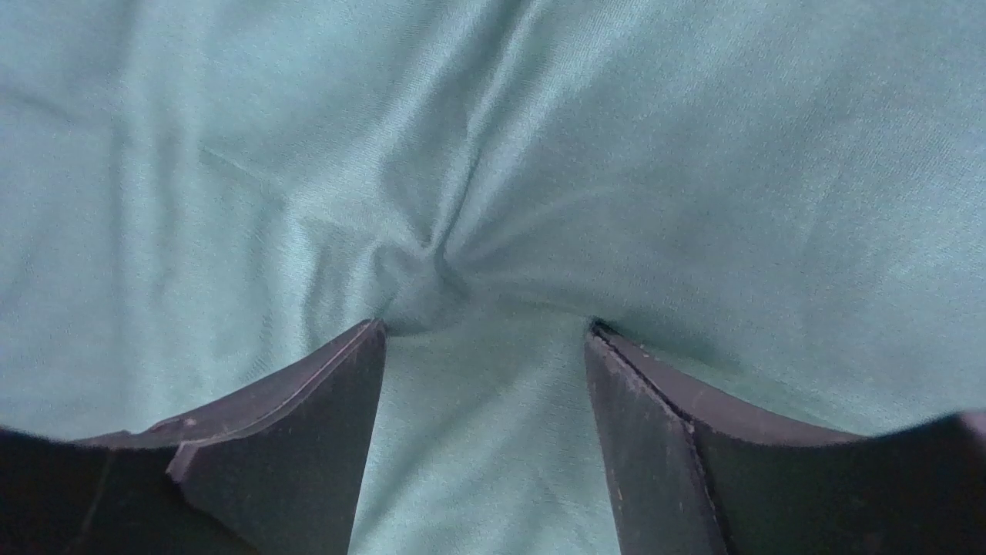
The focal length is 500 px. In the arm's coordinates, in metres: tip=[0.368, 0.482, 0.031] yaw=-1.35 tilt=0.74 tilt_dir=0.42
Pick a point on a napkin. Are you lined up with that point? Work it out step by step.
Napkin: at (718, 162)
Spot straight below the gripper: (490, 325)
Offset right in the picture ≈ 0.065 m
Offset up in the picture ≈ 0.050 m
Picture right, in the arm's axes = (cos(yaw), sin(yaw)) = (cos(-1.35), sin(-1.35)) = (0.219, -0.976)
Picture up, in the arm's axes = (-sin(yaw), cos(yaw)) = (0.976, 0.219)
Move = offset right * picture right + offset up * picture up = 0.065 * (0.219, -0.976) + 0.050 * (0.976, 0.219) = (0.063, -0.052) m
New position = tip + move = (0.368, 0.482) + (0.063, -0.052) = (0.431, 0.430) m
Length of the move = sqrt(0.063^2 + (-0.052)^2) = 0.082 m
Lined up (within 0.02 m)? 0.082 >= 0.02, so no
